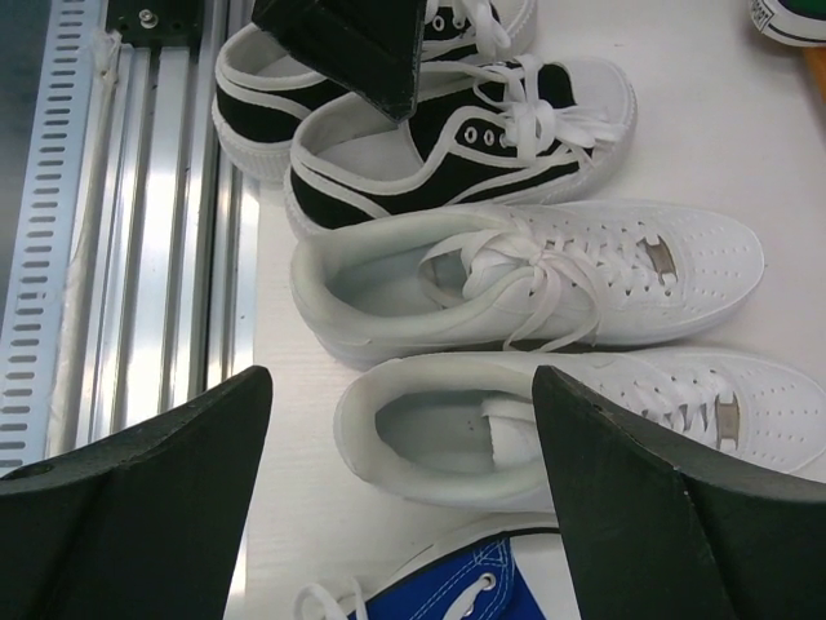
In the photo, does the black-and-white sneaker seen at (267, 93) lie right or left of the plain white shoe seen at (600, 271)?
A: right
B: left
B
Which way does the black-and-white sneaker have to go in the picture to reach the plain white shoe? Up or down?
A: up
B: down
B
